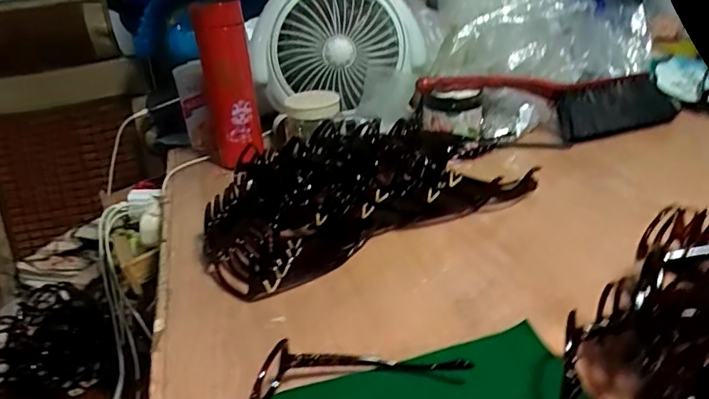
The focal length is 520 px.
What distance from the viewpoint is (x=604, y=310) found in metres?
0.387

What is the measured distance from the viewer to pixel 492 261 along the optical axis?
512mm

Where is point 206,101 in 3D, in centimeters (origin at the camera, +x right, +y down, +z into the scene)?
(-21.4, -14.1, 75.6)

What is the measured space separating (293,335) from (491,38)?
1.786 ft

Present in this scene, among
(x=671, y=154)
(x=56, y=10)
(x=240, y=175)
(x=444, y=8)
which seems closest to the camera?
(x=240, y=175)

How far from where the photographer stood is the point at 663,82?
0.864 m

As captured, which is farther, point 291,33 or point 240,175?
point 291,33

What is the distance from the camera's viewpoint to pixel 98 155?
44.64 inches

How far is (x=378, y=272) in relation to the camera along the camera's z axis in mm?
510

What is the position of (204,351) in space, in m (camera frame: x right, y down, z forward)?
(-0.126, 0.127, 0.438)

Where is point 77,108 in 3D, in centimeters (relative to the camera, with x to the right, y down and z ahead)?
(-58.9, -19.4, 111.2)

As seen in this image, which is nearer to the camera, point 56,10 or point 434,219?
point 434,219

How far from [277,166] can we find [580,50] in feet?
1.901

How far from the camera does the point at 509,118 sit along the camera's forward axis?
775 millimetres

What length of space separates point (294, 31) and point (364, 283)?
1.504 feet

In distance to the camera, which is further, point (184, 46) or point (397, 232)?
point (184, 46)

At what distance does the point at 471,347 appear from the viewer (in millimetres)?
405

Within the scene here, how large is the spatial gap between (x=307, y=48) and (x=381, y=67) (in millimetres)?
115

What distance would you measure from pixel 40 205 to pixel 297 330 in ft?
3.049

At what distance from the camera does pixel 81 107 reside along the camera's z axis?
1120mm

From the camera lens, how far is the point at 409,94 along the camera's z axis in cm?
82.8

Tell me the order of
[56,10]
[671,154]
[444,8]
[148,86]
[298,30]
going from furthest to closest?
[148,86]
[56,10]
[444,8]
[298,30]
[671,154]

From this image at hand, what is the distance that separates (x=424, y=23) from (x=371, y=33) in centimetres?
9.8
